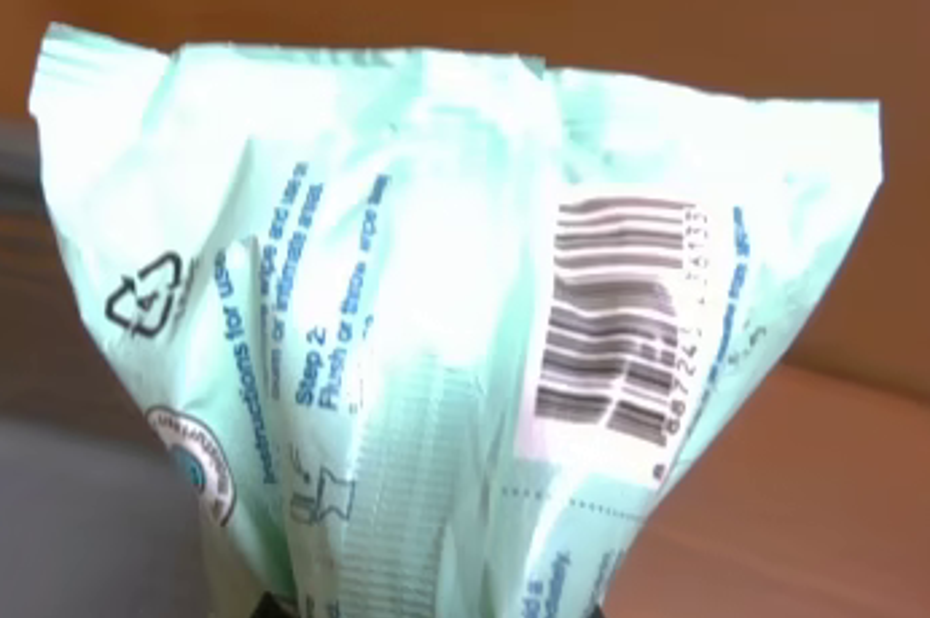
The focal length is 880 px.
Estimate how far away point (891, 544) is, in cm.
57.8
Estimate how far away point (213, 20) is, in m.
0.61
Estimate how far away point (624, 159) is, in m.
0.08
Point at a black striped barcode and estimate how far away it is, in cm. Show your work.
Position in the image: (619, 353)
Opposite edges: (550, 309), (681, 325)
Size in the image = √((681 - 550)² + (325 - 309)²) = 132 px
Physical size ≈ 1.1 cm
Distance from the camera = focal length · physical size / size in the image = 880 · 1.1 / 132 = 7.3 cm
